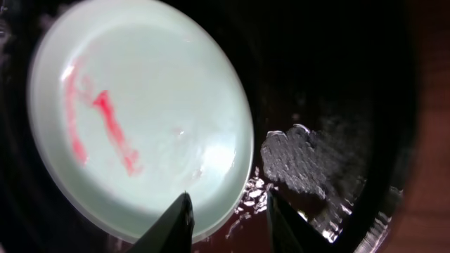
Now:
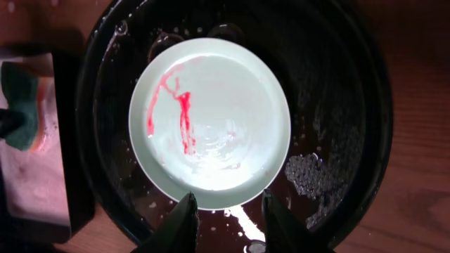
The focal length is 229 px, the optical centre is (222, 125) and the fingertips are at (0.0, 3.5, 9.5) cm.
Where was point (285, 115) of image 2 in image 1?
[236, 79]
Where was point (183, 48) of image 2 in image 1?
[71, 29]
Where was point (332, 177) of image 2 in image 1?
[336, 152]
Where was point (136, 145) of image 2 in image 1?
[70, 182]
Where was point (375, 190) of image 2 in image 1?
[407, 156]
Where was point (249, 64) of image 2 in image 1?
[163, 20]
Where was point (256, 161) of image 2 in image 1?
[221, 158]
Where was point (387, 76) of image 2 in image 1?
out of view
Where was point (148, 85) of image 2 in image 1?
[53, 99]
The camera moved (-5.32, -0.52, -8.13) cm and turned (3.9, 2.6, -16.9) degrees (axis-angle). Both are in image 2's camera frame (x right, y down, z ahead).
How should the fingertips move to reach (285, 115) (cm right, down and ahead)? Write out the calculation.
Match in image 1: (236, 79)
Lens distortion: small
With the camera's turn undone = (236, 79) rotated by (-3.9, -2.6, 16.9) degrees = (236, 99)
Parallax in x = 236 - 285 = -49 px
Pixels from centre = 236 - 222 = 14 px
Depth = (focal length × move right - pixels from centre × move ahead) / parallax = (229 × (-5.32) - 14 × (-8.13)) / (-49) = (-1218.28 - (-113.82)) / (-49) = -1104.46 / (-49) = 22.5 cm
Right of the camera = (x - centre x) × depth / focal length = (285 - 222) × 22.5 / 229 = 6.2 cm
Down from the camera = (y - centre y) × depth / focal length = (115 - 125) × 22.5 / 229 = -1.0 cm
From the fingertips = (right, down, depth) - fingertips = (6.2, -1.0, 22.5) - (0.0, 3.5, 9.5) = (6.2, -4.5, 13.0) cm
Would the fingertips close on that exact spot? no
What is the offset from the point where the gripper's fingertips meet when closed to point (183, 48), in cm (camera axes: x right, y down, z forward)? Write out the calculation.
Match in image 1: (71, 29)
Lens distortion: small
With the camera's turn undone = (71, 29) rotated by (-3.9, -2.6, 16.9) degrees = (93, 4)
Parallax in x = 93 - 183 = -90 px
Pixels from centre = 93 - 222 = -129 px
Depth = (focal length × move right - pixels from centre × move ahead) / parallax = (229 × (-5.32) - (-129) × (-8.13)) / (-90) = (-1218.28 - 1048.77) / (-90) = -2267.05 / (-90) = 25.2 cm
Right of the camera = (x - centre x) × depth / focal length = (183 - 222) × 25.2 / 229 = -4.3 cm
Down from the camera = (y - centre y) × depth / focal length = (48 - 125) × 25.2 / 229 = -8.5 cm
From the fingertips = (right, down, depth) - fingertips = (-4.3, -8.5, 25.2) - (0.0, 3.5, 9.5) = (-4.3, -12.0, 15.7) cm
Would the fingertips close on that exact spot? no
